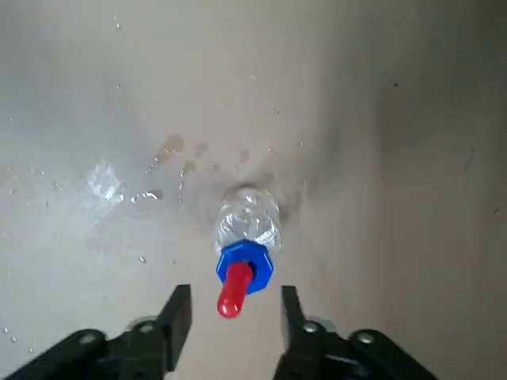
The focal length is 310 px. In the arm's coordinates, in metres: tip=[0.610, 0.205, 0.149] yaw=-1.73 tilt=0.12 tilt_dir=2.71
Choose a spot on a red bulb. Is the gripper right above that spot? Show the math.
Red bulb: pixel (231, 290)
Going straight down, the gripper lands at: (239, 288)
Error right in the image ≈ -0.004 m
Error up in the image ≈ -0.001 m
Image right, in the arm's axes = (cos(yaw), sin(yaw)) = (cos(-1.73), sin(-1.73)) = (-0.159, -0.987)
Image up, in the arm's axes = (-sin(yaw), cos(yaw)) = (0.987, -0.159)
Move = error right * image right + error up * image up = -0.004 * (-0.159, -0.987) + (-0.001) * (0.987, -0.159) = (0.000, 0.004) m
Target = tip + move = (0.610, 0.205) + (0.000, 0.004) = (0.610, 0.209) m
Distance to move = sqrt(0.000^2 + 0.004^2) = 0.004 m
Lined up (within 0.02 m)? 0.004 < 0.02, so yes
